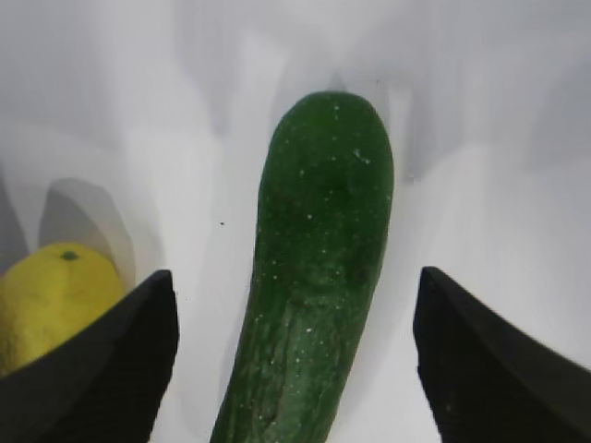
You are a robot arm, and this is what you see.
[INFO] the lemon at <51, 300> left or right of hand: left
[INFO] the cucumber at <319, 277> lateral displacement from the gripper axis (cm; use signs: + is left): -0.8
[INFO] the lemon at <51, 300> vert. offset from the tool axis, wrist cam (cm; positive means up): -2.7
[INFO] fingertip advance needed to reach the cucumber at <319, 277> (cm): 1.4
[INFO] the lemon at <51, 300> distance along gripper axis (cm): 4.0
